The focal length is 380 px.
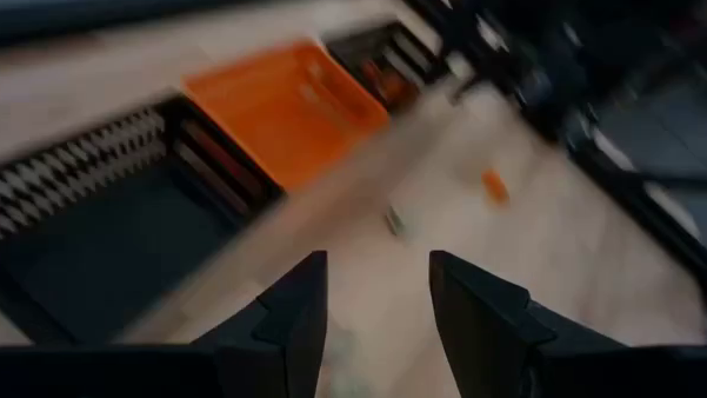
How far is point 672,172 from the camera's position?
1.872ft

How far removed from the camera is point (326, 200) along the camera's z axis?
1.161ft

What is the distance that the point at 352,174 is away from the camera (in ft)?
1.267

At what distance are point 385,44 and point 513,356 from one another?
50.1 cm

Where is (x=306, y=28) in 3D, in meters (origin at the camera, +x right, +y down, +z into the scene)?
(-0.060, -0.217, 0.488)

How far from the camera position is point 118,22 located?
34.3 cm

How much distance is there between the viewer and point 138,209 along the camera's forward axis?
270mm

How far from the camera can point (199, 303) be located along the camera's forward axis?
0.256 metres

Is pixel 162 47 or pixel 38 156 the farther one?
pixel 162 47

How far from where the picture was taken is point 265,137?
35.7cm

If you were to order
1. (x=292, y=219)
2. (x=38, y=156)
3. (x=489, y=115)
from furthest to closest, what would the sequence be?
1. (x=489, y=115)
2. (x=292, y=219)
3. (x=38, y=156)

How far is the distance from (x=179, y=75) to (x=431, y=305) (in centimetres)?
31.4

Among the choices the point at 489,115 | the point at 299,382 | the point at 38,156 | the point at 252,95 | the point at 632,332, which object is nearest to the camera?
the point at 299,382

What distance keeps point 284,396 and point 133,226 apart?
0.248m

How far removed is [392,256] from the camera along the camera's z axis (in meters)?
0.353

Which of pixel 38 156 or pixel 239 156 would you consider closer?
pixel 38 156

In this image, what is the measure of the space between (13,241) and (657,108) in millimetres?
4662

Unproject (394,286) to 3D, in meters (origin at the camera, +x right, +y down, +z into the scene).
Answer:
(0.036, 0.077, 0.336)

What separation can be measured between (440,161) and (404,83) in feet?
0.392

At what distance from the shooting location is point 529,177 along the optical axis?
1.775 ft

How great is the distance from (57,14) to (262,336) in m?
0.377

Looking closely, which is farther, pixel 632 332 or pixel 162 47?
pixel 632 332

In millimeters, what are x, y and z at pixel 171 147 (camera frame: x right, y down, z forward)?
(-142, -40, 296)
